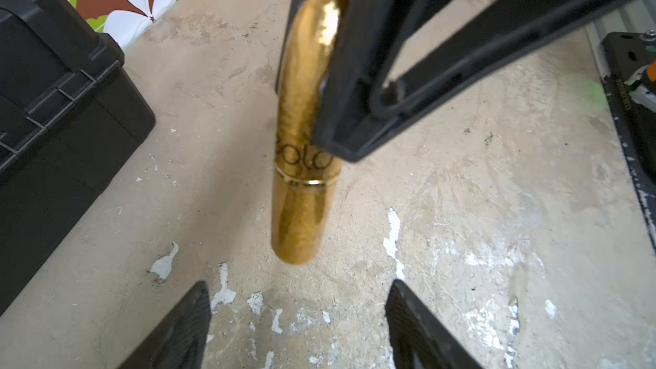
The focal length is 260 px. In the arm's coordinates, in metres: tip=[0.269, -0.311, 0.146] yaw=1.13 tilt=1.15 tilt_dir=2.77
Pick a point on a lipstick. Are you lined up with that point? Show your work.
Lipstick: at (301, 209)
Where the gripper would land if lowered straight down: (331, 335)
Gap right in the picture ≈ 0.006 m (as if seen from straight overhead; perspective puts the point's pixel left of the landing spot)
Gap up in the picture ≈ 0.014 m
Picture right, in the arm's axes = (cos(yaw), sin(yaw)) = (cos(1.13), sin(1.13)) = (0.427, 0.904)
Picture up, in the arm's axes = (-sin(yaw), cos(yaw)) = (-0.904, 0.427)
Move = gap right · picture right + gap up · picture up = 0.006 · (0.427, 0.904) + 0.014 · (-0.904, 0.427) = (-0.010, 0.011) m
Target = tip + move = (0.269, -0.311) + (-0.010, 0.011) = (0.259, -0.300) m
Length of the move = √((-0.010)² + 0.011²) = 0.015 m
Lined up (within 0.02 m)? 0.015 < 0.02, so yes
